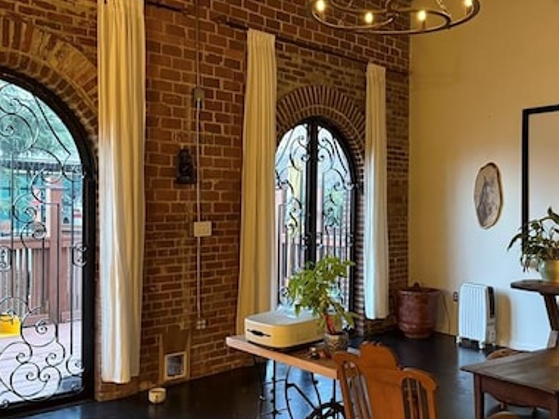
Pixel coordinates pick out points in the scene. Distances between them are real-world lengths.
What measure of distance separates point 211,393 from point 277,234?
5.87ft

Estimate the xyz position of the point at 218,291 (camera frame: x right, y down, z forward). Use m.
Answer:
(-0.51, 0.69, 5.46)

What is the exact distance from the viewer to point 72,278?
15.8 ft

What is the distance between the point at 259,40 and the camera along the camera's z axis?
5630mm

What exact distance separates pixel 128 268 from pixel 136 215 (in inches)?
15.2

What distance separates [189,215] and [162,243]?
319 millimetres

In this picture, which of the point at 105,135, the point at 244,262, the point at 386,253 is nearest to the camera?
the point at 105,135

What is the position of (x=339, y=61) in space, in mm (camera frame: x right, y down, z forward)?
(609, -1512, 6437)

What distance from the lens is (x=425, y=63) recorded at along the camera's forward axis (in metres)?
7.05

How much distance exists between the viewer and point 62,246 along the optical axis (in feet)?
15.6

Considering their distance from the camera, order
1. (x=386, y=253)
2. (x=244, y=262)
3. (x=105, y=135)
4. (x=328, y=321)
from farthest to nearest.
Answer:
(x=386, y=253), (x=244, y=262), (x=105, y=135), (x=328, y=321)

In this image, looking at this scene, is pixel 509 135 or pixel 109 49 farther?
pixel 509 135

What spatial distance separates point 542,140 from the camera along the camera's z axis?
5952mm

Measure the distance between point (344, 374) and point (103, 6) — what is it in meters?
3.36

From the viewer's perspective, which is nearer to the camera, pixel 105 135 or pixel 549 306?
pixel 105 135

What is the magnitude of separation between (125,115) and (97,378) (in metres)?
1.94

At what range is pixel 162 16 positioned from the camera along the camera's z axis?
16.6 feet

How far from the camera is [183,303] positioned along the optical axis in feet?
17.2

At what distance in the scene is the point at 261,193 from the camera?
560 cm

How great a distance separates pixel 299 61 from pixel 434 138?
1.89 m

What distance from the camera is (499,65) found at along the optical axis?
6305mm

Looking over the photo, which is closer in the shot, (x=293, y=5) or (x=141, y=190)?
(x=141, y=190)

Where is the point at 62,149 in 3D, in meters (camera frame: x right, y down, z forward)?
(-1.55, -0.44, 4.73)
